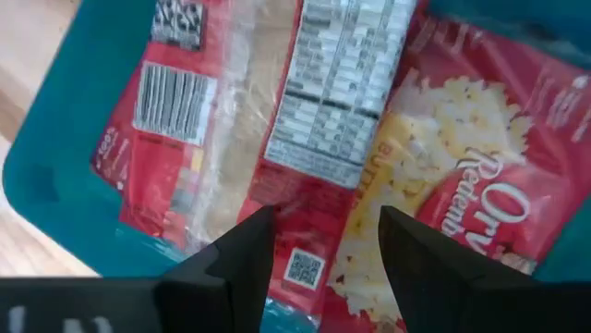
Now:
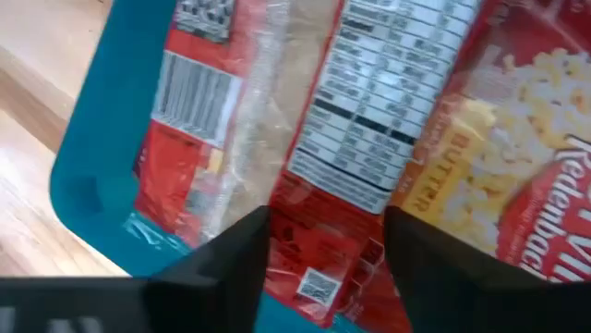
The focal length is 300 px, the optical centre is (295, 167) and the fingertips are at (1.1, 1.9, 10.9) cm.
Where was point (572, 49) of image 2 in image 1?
[472, 77]
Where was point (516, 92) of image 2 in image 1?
[430, 109]
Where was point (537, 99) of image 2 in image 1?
[446, 116]
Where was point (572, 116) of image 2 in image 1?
[471, 132]
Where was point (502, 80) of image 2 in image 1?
[420, 98]
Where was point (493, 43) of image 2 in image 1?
[414, 67]
